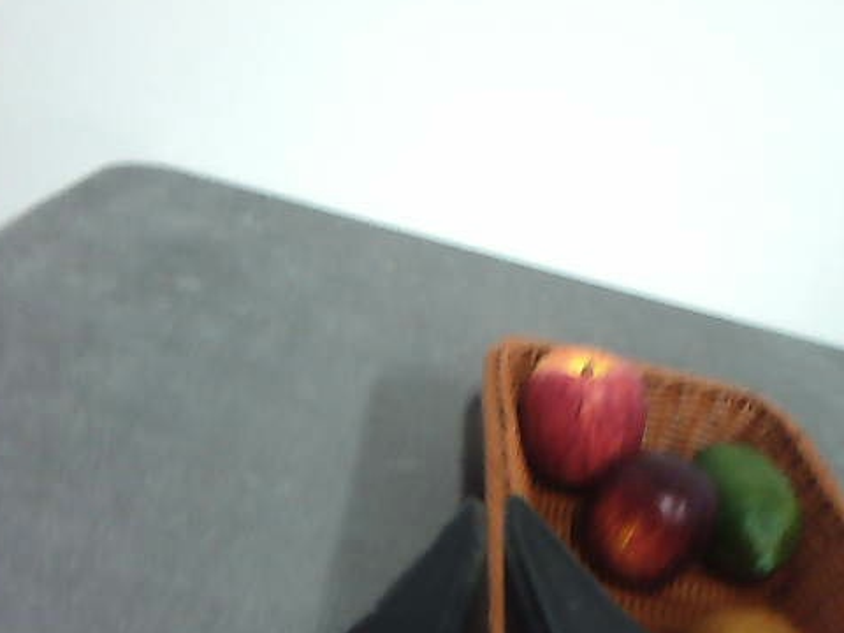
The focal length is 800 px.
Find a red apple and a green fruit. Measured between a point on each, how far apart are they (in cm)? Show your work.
Red apple: at (586, 414), depth ≈ 41.3 cm
Green fruit: at (749, 510), depth ≈ 39.6 cm
Offset across the image ≈ 9.1 cm
Depth offset = 41.3 - 39.6 = 1.7 cm
Total distance = sqrt(offset across the image^2 + depth offset^2) = sqrt(9.1^2 + 1.7^2) = 9.3 cm
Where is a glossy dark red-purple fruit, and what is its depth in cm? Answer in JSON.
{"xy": [644, 516], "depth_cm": 36.9}
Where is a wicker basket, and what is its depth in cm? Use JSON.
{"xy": [834, 560], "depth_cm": 39.3}
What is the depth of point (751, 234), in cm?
76.8
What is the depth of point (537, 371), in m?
0.44
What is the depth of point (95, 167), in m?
0.73
